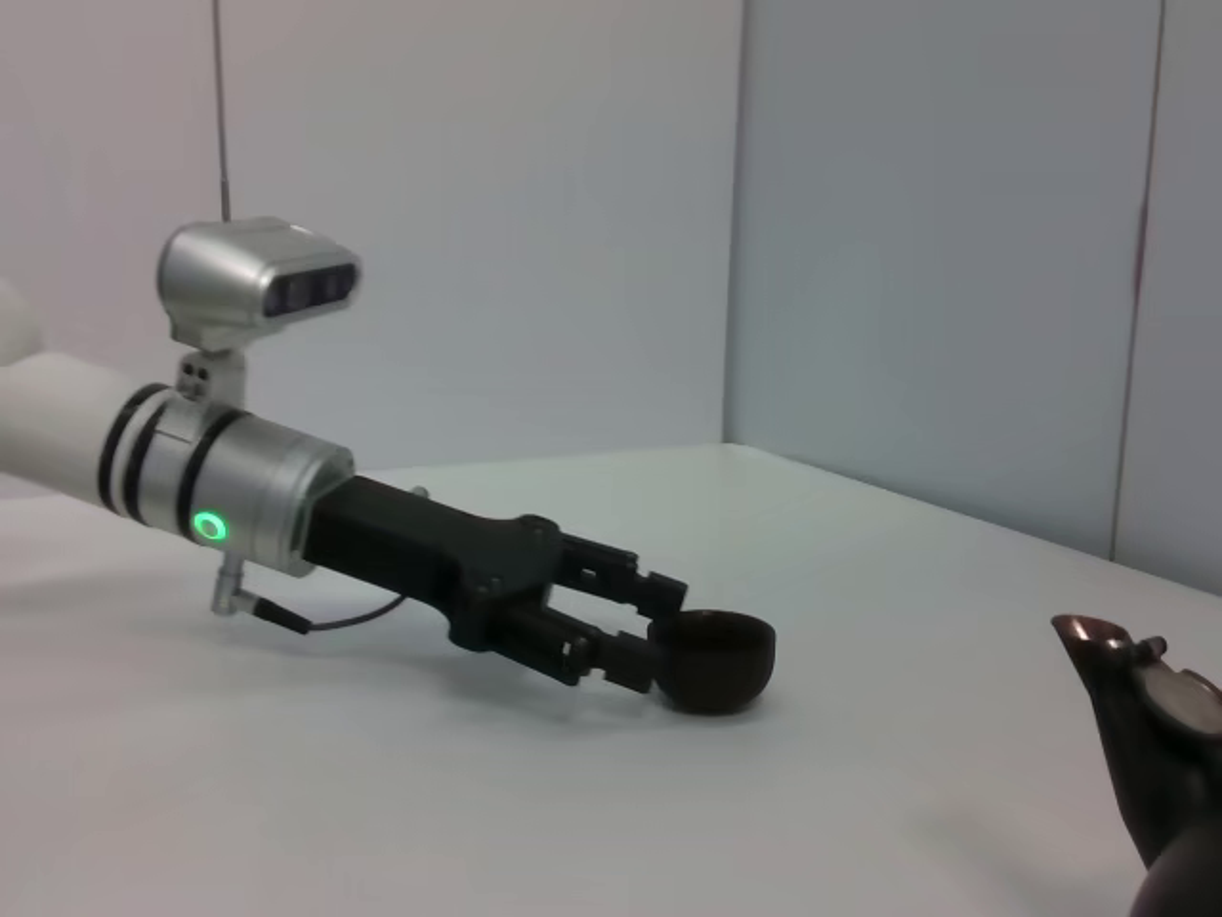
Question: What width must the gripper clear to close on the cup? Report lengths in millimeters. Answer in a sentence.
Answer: Side to side, the width of the cup is about 46 mm.

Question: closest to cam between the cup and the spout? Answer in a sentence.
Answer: Of the two, the cup and the spout, the one nearest the camera is the spout.

